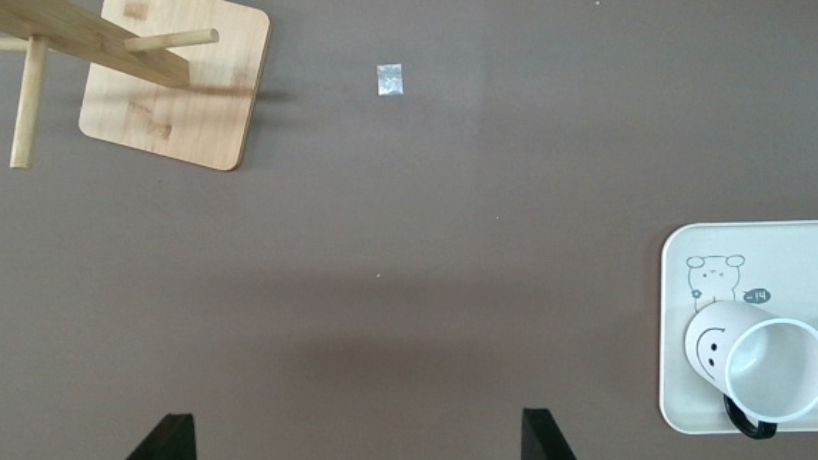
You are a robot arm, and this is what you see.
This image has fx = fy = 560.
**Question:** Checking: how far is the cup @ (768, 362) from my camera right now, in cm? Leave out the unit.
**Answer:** 55.3

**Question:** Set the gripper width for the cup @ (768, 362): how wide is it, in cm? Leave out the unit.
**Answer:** 9.3

